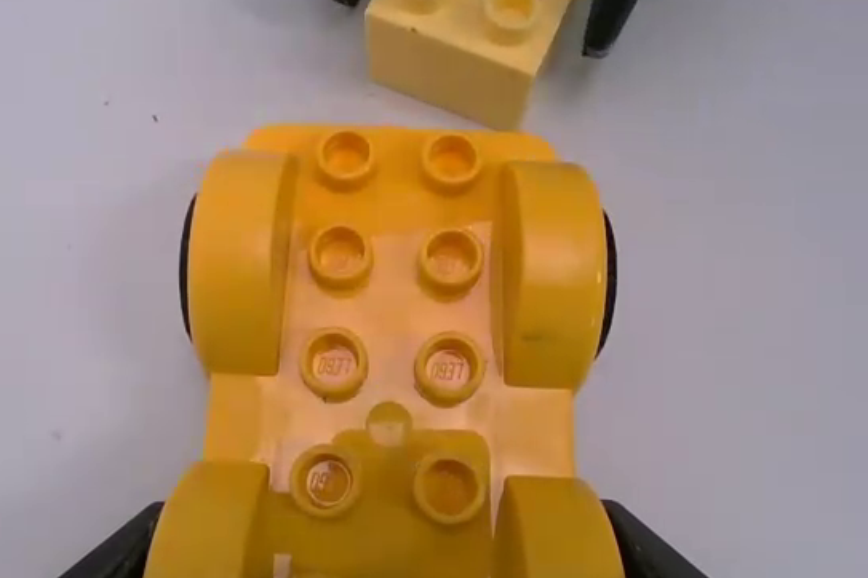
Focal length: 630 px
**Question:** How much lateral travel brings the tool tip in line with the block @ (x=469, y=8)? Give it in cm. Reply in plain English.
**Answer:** The left/right gap between the gripper fingers and the block @ (x=469, y=8) measures 1.7 centimeters right.

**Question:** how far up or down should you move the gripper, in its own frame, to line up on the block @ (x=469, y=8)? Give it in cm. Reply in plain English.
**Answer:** The gripper's vertical error to the block @ (x=469, y=8), expressed in its own frame, is 7.3 centimeters up.

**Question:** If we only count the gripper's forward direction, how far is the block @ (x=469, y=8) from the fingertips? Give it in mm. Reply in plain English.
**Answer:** The along-axis distance from the fingertips to the block @ (x=469, y=8) works out to 50 millimeters.

